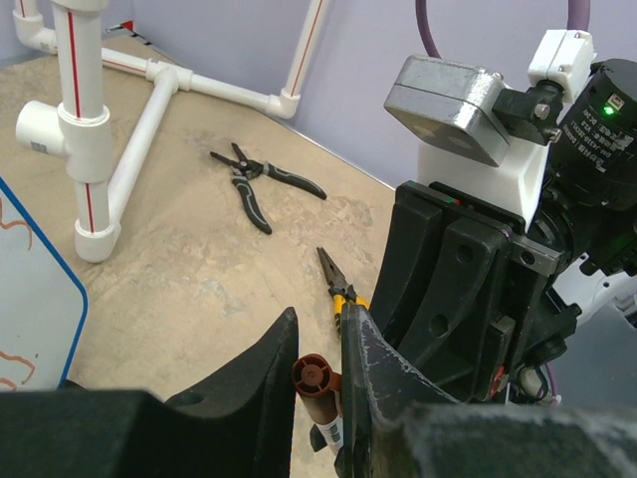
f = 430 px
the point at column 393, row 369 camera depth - 8.9 cm.
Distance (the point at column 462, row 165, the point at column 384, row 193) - 52.1 cm.
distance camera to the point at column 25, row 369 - 31.3 cm.
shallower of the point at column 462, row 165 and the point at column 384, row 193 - The point at column 462, row 165.
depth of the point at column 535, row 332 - 40.4 cm.
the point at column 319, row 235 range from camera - 59.0 cm.
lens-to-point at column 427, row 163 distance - 20.2 cm.
